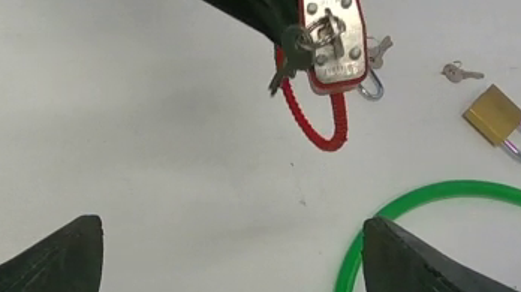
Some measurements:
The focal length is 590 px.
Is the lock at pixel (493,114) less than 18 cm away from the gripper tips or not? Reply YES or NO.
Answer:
NO
